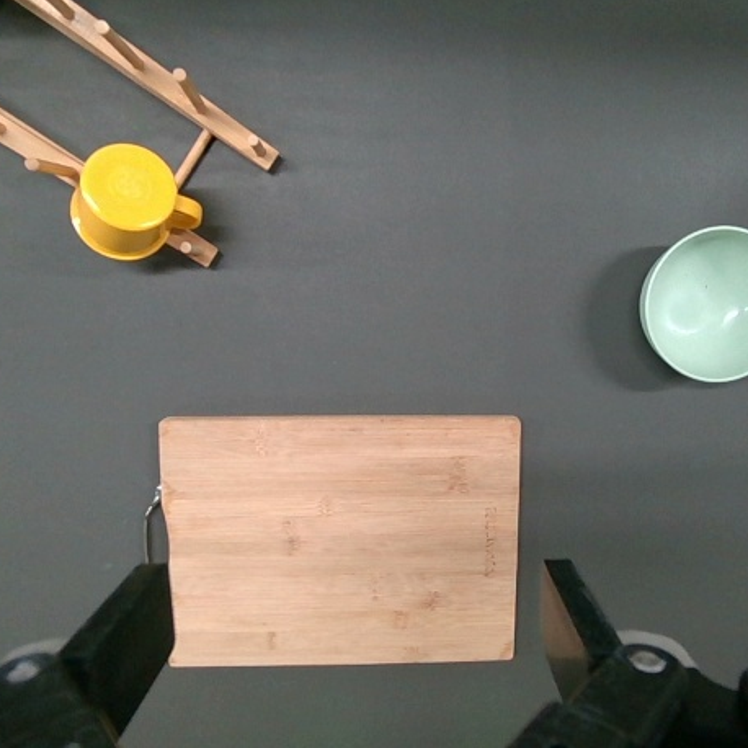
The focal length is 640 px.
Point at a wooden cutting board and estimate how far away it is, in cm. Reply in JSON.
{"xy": [347, 502], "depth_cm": 58.6}
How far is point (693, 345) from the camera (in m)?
0.59
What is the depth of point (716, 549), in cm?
62.3
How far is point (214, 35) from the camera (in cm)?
55.2
